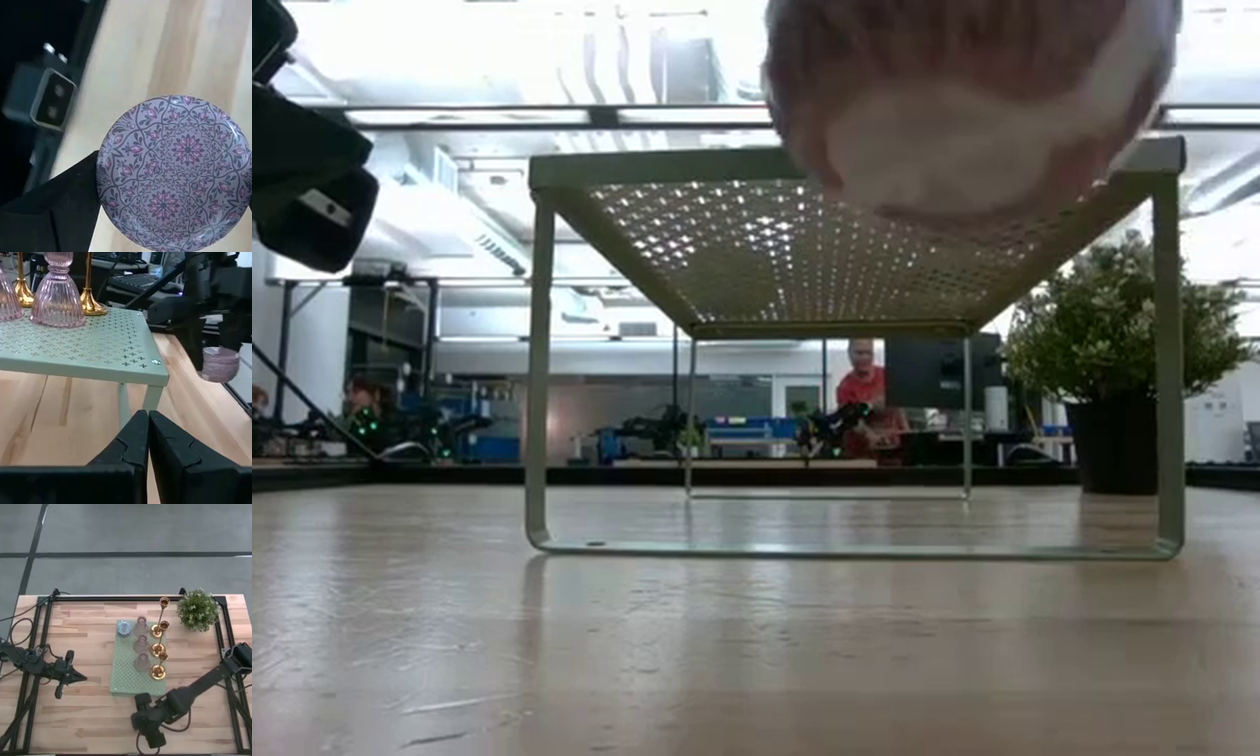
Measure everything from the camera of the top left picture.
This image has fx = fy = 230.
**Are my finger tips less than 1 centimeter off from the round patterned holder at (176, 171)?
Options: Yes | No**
No

